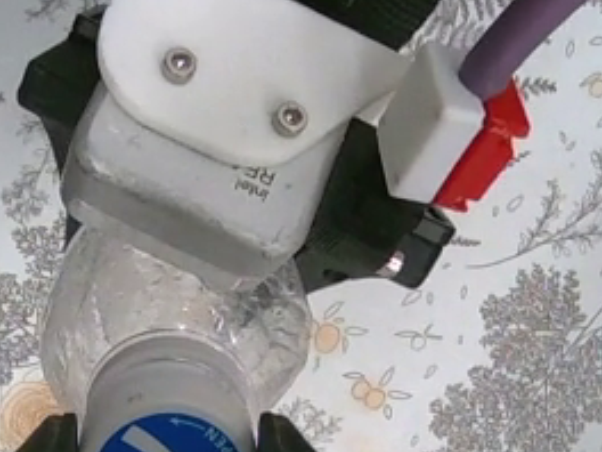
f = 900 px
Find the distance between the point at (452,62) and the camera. 13.9 centimetres
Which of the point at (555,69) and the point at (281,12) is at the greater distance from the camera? the point at (555,69)
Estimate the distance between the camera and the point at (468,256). 40.4 centimetres
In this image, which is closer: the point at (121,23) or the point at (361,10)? the point at (121,23)
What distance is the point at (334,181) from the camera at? 15.5 centimetres
